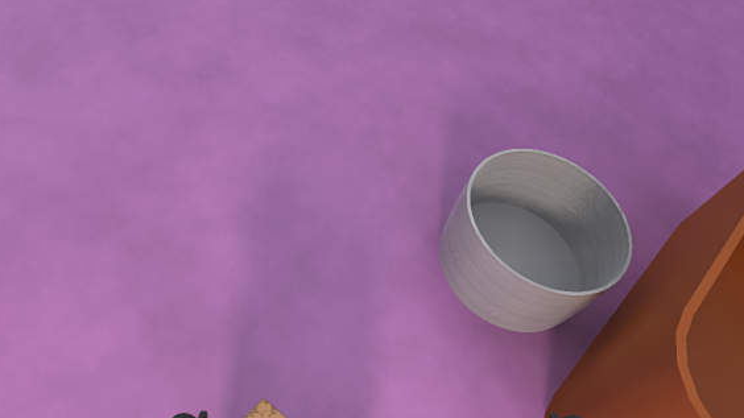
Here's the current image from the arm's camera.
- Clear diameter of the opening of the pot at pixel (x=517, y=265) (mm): 121
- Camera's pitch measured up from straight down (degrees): 39
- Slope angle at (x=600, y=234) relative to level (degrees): 88
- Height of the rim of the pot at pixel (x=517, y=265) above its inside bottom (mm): 63
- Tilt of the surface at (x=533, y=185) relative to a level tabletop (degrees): 87
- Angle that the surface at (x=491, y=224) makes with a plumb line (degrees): 90
